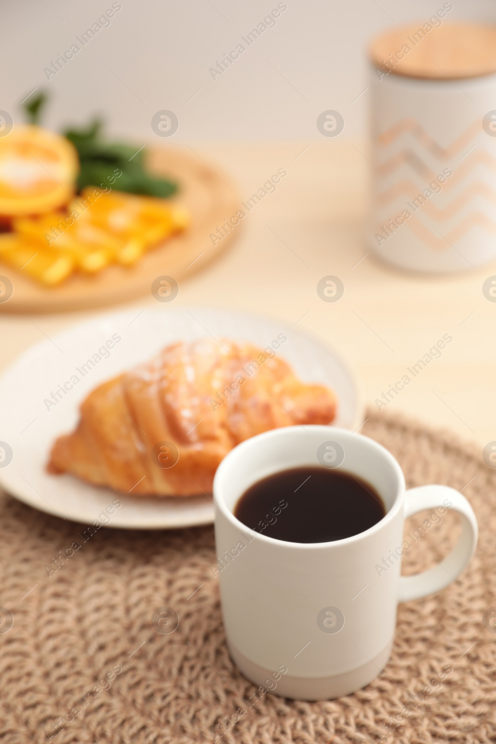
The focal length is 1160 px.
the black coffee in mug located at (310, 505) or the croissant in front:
The black coffee in mug
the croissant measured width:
7.8 cm
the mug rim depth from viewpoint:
46.1 cm
